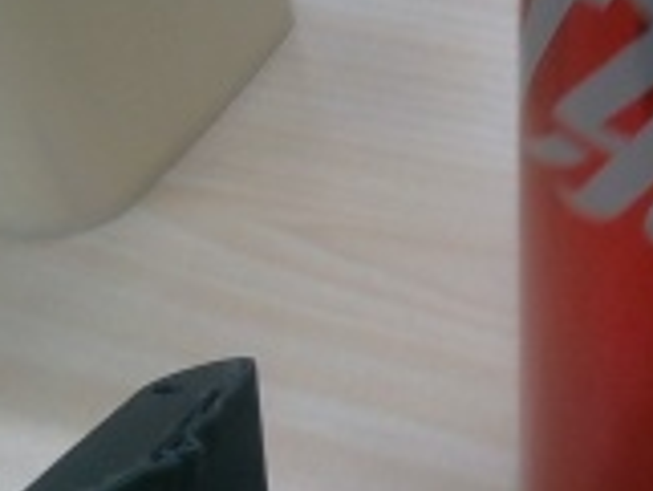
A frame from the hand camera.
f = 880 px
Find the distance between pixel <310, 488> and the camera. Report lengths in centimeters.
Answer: 19.4
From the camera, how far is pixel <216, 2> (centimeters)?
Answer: 28.3
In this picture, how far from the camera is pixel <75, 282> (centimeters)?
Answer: 25.2
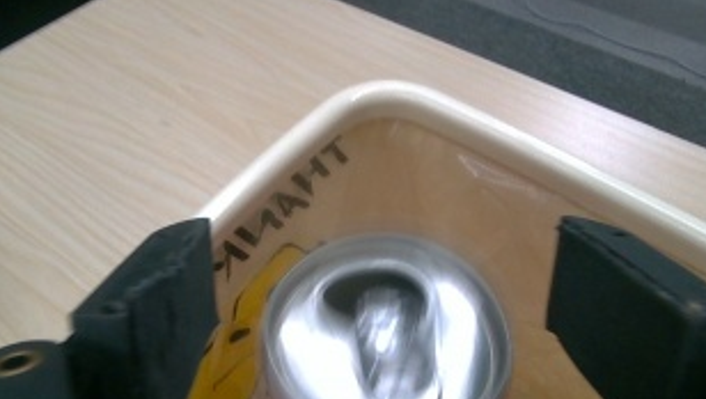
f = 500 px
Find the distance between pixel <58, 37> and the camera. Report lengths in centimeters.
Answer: 43.3
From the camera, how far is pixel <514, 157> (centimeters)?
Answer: 15.3
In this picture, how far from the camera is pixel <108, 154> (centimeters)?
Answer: 34.8
